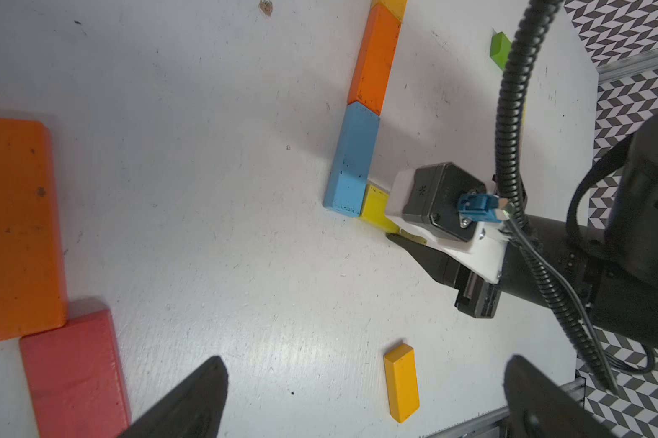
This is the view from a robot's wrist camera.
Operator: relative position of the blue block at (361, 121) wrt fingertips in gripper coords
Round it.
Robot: Along the gripper's own axes, the blue block at (361, 121) is offset from the fingertips by 1 centimeter right, 4 centimeters up and 18 centimeters forward.
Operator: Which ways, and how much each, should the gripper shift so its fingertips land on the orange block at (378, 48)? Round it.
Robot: To bring the fingertips to the orange block at (378, 48), the gripper must move 2 centimeters right, 9 centimeters up and 22 centimeters forward.
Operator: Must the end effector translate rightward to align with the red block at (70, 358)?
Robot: no
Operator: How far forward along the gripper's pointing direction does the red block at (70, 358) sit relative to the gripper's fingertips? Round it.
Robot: The fingertips would draw level with the red block at (70, 358) after a forward move of 3 centimeters.
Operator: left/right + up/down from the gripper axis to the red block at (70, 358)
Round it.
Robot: To line the gripper up with the red block at (70, 358) in its own frame, it should move 14 centimeters left and 4 centimeters down.
